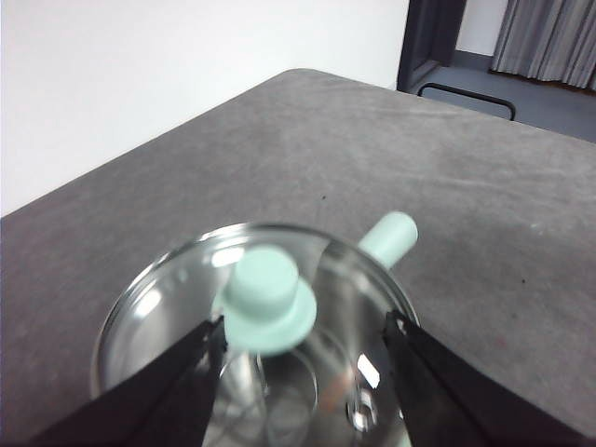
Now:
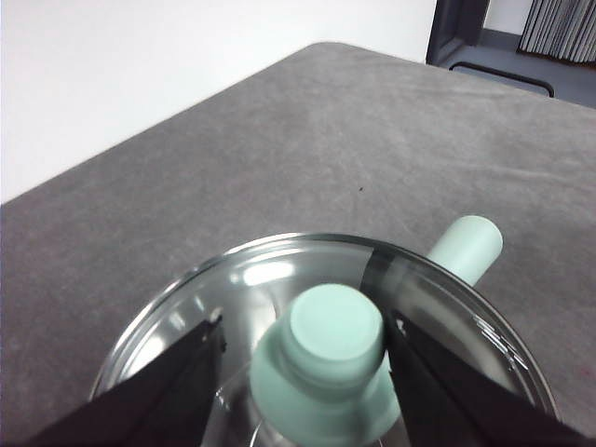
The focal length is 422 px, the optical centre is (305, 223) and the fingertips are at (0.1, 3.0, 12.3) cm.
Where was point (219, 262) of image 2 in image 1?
[191, 247]
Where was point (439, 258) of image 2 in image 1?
[366, 244]
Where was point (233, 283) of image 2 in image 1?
[202, 265]
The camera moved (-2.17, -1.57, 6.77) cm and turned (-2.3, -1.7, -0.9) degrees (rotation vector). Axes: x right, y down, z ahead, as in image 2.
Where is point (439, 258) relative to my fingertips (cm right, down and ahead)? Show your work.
In image 1: (366, 244)
Lens distortion: small
Without the rotation = (366, 244) rotated by (2.3, 1.7, 0.9) degrees = (379, 228)
Disparity in x = 379 - 439 = -60 px
Pixels from centre = 379 - 305 = 74 px
Depth = (focal length · move right - pixels from centre · move ahead) / disparity = (422 · (-2.17) - 74 · 6.77) / (-60) = (-915.74 - 500.98) / (-60) = -1416.72 / (-60) = 23.6 cm
Right of the camera = (x - centre x) · depth / focal length = (439 - 305) · 23.6 / 422 = 7.5 cm
Down from the camera = (y - centre y) · depth / focal length = (258 - 223) · 23.6 / 422 = 2.0 cm
From the fingertips = (right, down, depth) - fingertips = (7.5, 2.0, 23.6) - (0.1, 3.0, 12.3) = (7.4, -1.0, 11.3) cm
Would closing now pinch that exact spot? no
